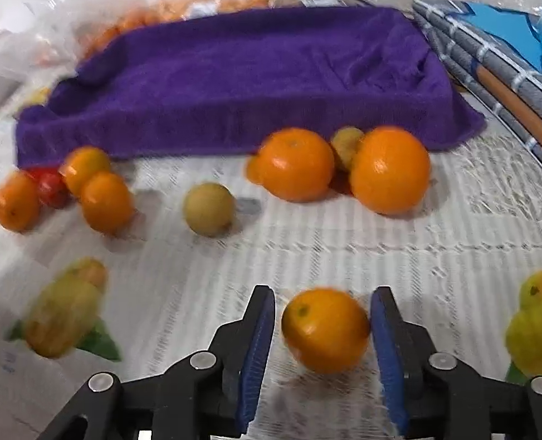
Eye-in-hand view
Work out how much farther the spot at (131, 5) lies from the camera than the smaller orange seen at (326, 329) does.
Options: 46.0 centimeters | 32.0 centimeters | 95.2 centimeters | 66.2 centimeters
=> 32.0 centimeters
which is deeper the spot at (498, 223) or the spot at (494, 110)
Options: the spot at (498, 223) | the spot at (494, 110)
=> the spot at (494, 110)
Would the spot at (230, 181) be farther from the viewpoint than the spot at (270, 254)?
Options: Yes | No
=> Yes
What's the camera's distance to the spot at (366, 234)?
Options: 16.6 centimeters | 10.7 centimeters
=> 16.6 centimeters
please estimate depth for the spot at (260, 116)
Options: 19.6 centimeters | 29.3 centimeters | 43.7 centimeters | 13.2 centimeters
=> 19.6 centimeters
